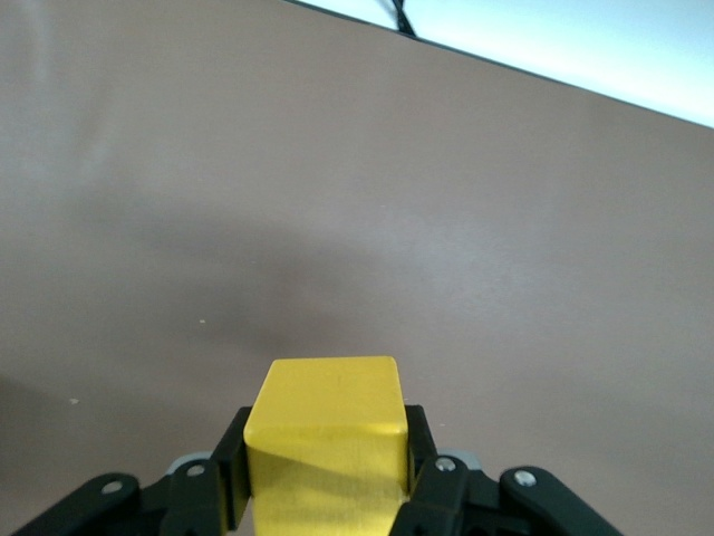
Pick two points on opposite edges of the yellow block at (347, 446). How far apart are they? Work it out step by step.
Real size: about 4.7 cm
Edge pixels: (248, 446), (406, 446)
Size in the image = 406 - 248 = 158 px
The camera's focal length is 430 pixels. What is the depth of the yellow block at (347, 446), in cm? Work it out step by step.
Distance = focal length * real size / size in the image = 430 * 4.7 / 158 = 12.8 cm
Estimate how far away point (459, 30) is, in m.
0.404
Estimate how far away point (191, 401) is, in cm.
42.1
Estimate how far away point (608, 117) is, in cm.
40.6
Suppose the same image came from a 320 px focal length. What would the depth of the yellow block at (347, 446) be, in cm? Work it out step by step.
Distance = focal length * real size / size in the image = 320 * 4.7 / 158 = 9.5 cm
